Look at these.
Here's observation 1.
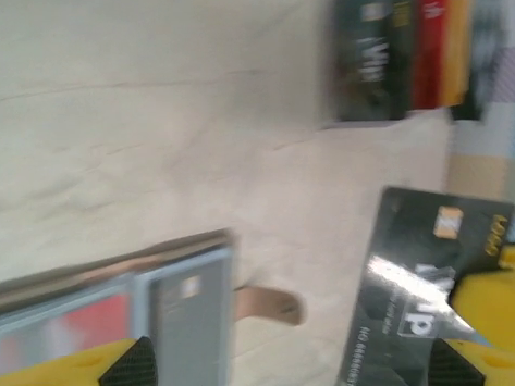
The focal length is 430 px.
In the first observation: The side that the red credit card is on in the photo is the right.
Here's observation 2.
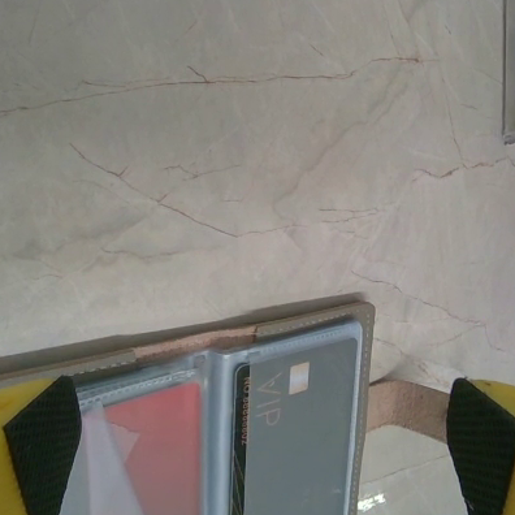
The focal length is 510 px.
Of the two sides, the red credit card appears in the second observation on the left.
